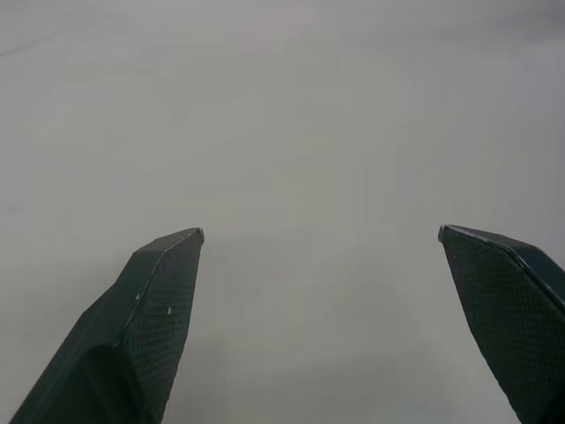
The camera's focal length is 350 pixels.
The distance between the lens and point <138, 269> is 68 mm.
Measured from the camera, point <152, 391> is 64 mm away.
From the lens, point <509, 262> is about 70 mm away.
Point <517, 273> sits 68 mm from the camera.
